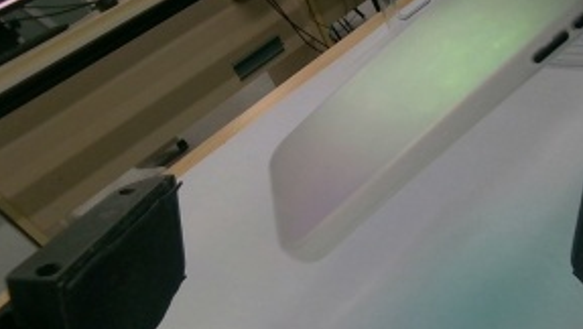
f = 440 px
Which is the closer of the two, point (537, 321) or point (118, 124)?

point (537, 321)

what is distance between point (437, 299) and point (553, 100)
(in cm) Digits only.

16.3

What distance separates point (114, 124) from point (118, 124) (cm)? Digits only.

1.2

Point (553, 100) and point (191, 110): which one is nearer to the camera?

point (553, 100)

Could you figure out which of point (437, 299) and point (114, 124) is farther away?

point (114, 124)

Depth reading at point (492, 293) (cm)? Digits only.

18.7

